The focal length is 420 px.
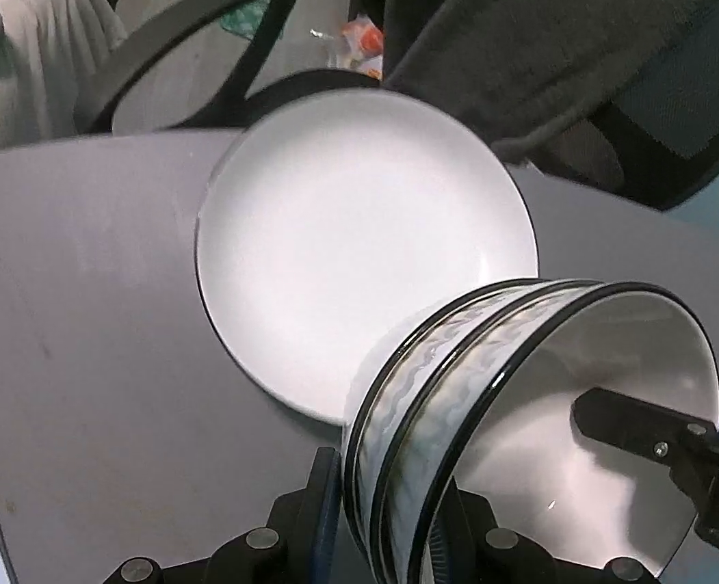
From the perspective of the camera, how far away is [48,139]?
63.3 cm

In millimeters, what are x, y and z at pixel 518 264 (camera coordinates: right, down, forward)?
(83, -16, 211)

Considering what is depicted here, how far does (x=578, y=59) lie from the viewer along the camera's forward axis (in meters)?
0.327

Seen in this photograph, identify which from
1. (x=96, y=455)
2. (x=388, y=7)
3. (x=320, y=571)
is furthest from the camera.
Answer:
(x=388, y=7)

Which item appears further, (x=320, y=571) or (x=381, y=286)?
(x=381, y=286)

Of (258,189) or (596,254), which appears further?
(596,254)

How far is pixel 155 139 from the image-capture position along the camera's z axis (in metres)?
0.221

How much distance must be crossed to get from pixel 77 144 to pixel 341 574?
30.5 centimetres

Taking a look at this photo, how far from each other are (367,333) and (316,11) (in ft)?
3.921

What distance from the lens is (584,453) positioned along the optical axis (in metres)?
0.142

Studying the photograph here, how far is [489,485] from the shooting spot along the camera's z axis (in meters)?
0.149

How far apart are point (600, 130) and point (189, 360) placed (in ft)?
1.499

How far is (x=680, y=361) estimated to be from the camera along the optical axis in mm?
110

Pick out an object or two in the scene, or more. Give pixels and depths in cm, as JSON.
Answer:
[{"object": "grey table", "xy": [40, 266], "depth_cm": 19.3}, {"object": "dark garment", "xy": [587, 26], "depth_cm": 29.5}, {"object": "wide white plate", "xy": [369, 231], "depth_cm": 22.0}]

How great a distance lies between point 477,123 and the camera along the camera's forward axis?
446 mm

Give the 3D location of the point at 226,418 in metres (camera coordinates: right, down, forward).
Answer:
(-0.069, 0.064, 0.203)

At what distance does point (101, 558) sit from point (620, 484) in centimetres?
26.7

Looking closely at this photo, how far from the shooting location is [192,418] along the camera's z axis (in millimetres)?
199
